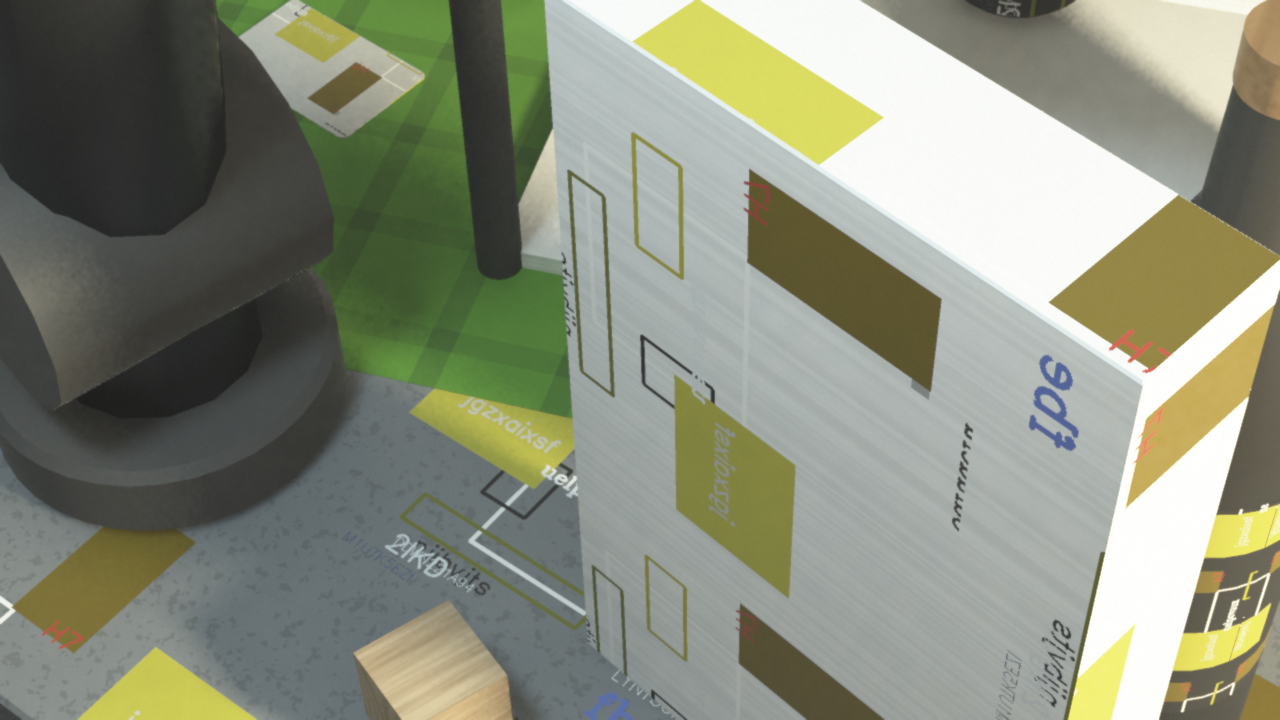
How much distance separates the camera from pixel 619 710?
80.5 cm

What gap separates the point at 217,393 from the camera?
33.74 inches

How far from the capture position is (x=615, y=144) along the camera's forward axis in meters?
0.61

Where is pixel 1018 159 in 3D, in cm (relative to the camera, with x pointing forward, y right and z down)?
(54.8, 9.1, -4.8)

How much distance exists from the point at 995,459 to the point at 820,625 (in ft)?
0.44

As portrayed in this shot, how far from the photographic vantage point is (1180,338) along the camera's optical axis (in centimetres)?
50.9

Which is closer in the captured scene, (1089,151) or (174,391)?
(1089,151)

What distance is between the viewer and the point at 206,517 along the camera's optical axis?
85.6 centimetres

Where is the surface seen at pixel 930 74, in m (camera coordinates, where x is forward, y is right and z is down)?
(0.568, 0.073, -0.071)

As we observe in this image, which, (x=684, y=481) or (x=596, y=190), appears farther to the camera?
(x=684, y=481)

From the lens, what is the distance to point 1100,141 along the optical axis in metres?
0.98

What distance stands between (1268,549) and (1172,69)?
368 millimetres

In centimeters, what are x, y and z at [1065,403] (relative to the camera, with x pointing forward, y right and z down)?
(52.6, 9.8, 1.0)

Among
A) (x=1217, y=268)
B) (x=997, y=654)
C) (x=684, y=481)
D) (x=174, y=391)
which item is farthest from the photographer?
(x=174, y=391)

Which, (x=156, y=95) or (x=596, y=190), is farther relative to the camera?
(x=156, y=95)

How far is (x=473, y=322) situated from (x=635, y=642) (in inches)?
7.49

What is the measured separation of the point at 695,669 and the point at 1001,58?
1.223 feet

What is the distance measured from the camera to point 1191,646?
724mm

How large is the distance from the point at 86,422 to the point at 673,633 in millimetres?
246

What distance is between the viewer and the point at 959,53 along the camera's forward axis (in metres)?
1.02

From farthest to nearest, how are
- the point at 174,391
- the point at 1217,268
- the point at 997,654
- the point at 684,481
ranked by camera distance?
the point at 174,391 → the point at 684,481 → the point at 997,654 → the point at 1217,268

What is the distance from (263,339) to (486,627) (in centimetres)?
14.6

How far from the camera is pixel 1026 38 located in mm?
1023
